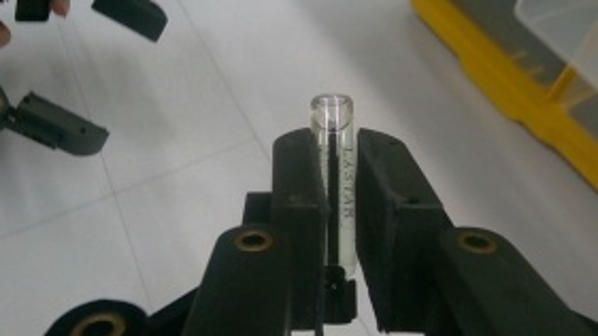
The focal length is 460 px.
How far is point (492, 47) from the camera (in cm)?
30.8
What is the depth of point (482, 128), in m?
0.30
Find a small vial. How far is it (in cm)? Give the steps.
Location: (333, 105)
Edges: (333, 94), (333, 264)
Apparent size = 264 - 94 = 170 px
Real size ≈ 3.3 cm
Depth = focal length * real size / apparent size = 460 * 3.3 / 170 = 8.9 cm
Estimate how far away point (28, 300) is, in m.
0.24
